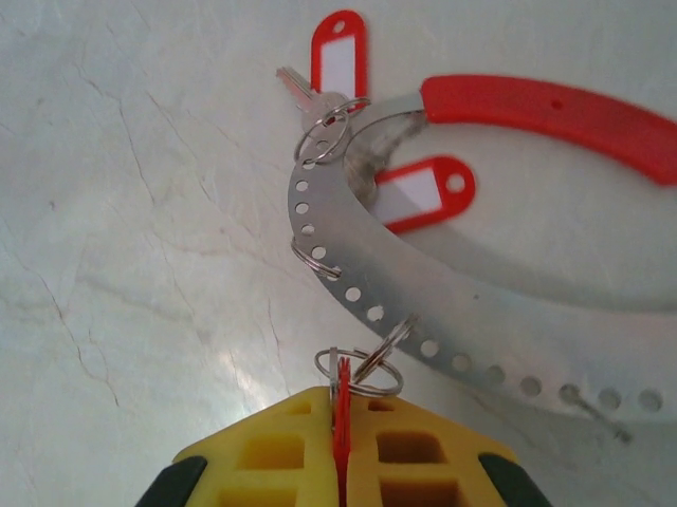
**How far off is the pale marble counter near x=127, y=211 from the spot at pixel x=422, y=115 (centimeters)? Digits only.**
13.1

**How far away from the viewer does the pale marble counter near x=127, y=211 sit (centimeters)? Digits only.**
18.2

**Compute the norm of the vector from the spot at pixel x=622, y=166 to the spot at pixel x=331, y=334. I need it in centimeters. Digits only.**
10.3

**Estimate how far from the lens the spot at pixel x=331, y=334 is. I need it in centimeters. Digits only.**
14.2

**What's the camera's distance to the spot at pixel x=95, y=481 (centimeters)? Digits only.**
16.4

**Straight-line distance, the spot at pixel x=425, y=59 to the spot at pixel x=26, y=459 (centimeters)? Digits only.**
23.0

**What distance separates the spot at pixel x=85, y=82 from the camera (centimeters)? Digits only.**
20.6

